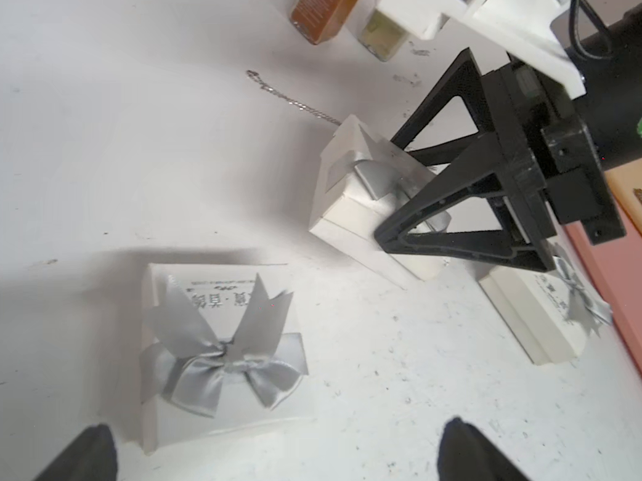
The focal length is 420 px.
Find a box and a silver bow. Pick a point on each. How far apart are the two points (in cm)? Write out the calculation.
Box: pixel (219, 286), depth ~ 20.5 cm
Silver bow: pixel (186, 363), depth ~ 17.7 cm
Difference in the image plane ~ 2.8 cm
Depth difference = 20.5 - 17.7 = 2.8 cm
Distance = sqrt(difference in the image plane**2 + depth difference**2) = sqrt(2.8**2 + 2.8**2) = 4.0 cm
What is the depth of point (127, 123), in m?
0.275
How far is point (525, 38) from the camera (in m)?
0.166
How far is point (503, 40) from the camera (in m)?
0.168
